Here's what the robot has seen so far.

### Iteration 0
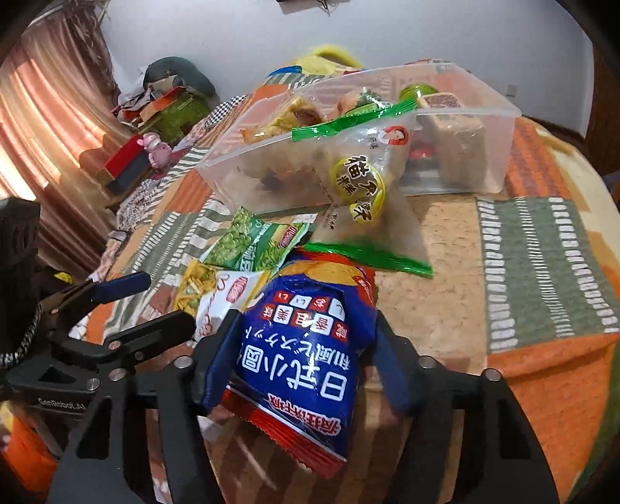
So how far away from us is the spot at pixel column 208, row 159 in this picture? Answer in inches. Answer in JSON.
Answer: {"result_in": 7.4}

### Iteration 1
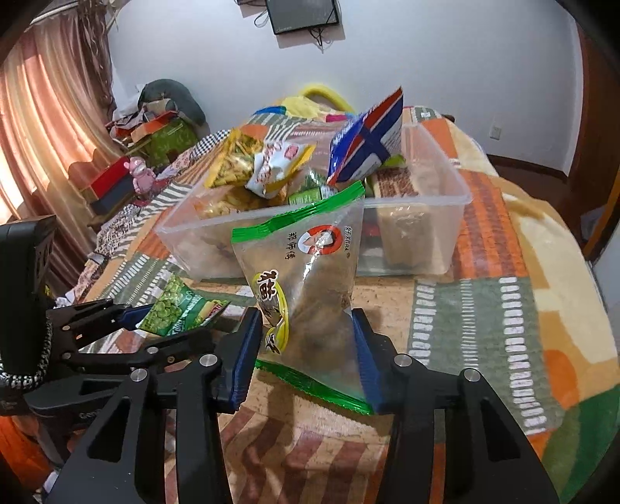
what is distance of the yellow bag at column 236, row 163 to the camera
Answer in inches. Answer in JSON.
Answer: {"result_in": 7.0}
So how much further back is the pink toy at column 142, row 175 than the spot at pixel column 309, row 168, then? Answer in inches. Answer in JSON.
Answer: {"result_in": 28.8}
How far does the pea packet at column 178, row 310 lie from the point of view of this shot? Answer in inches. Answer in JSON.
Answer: {"result_in": 6.2}
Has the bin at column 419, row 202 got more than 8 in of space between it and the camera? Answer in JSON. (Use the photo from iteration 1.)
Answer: {"result": false}
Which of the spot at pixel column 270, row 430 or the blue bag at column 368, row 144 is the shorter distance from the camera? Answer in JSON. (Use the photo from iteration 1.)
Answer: {"result": "spot at pixel column 270, row 430"}
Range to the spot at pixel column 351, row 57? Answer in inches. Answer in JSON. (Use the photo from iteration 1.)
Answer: {"result_in": 41.0}
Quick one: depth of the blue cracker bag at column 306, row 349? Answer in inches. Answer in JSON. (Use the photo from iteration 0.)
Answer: {"result_in": 3.1}
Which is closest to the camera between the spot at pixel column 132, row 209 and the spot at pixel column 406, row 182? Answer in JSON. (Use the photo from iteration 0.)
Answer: {"result": "spot at pixel column 406, row 182"}
